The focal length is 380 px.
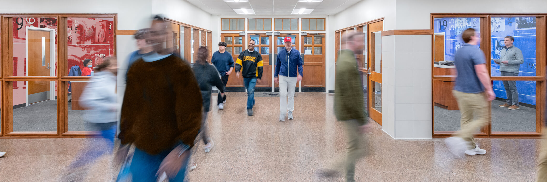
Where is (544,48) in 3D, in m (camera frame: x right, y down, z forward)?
(3.97, -0.62, 5.66)

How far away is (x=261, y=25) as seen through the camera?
481 inches

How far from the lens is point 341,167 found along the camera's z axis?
3940mm

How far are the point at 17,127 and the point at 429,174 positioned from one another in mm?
6588

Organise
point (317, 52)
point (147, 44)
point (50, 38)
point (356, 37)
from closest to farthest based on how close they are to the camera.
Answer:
point (147, 44)
point (356, 37)
point (50, 38)
point (317, 52)

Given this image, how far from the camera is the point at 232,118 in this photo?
23.9 ft

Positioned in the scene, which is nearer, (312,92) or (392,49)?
(392,49)

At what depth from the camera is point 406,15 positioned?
552 centimetres

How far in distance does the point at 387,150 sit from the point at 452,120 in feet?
10.2

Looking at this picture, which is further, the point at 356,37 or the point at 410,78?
the point at 410,78

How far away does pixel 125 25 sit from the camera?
219 inches

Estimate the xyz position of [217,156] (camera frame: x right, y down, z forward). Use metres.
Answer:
(-0.66, 0.78, 4.53)

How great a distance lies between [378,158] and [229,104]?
17.4 feet

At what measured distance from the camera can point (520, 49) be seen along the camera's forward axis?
323 inches

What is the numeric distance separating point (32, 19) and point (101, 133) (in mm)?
8956

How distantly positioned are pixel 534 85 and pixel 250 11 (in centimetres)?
724

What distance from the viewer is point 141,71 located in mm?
1761

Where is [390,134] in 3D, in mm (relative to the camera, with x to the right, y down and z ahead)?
(1778, 658, 5834)

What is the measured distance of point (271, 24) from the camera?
12231 mm

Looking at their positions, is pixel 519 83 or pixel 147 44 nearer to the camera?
pixel 147 44

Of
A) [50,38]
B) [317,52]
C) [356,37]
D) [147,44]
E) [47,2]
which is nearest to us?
[147,44]

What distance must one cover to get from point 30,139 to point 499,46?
414 inches

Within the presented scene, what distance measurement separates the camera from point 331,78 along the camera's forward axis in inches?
466
